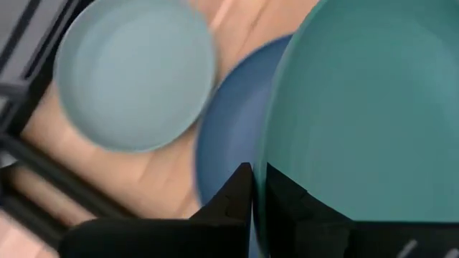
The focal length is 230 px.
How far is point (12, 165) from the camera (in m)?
0.292
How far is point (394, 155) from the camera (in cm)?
13.7
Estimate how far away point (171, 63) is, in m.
0.277
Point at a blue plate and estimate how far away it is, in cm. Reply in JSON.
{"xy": [226, 147], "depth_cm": 25.0}
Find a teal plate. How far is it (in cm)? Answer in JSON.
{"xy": [134, 67], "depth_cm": 28.4}
